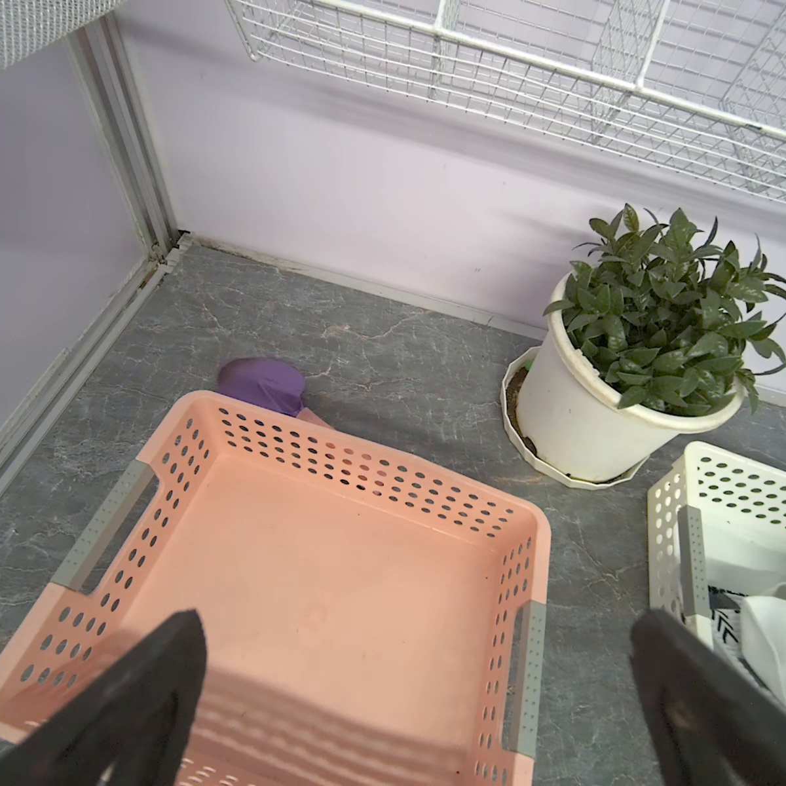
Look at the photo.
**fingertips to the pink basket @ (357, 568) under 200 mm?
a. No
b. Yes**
a

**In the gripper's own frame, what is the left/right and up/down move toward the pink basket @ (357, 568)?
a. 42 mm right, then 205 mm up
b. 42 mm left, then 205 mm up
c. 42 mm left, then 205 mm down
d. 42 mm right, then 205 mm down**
c

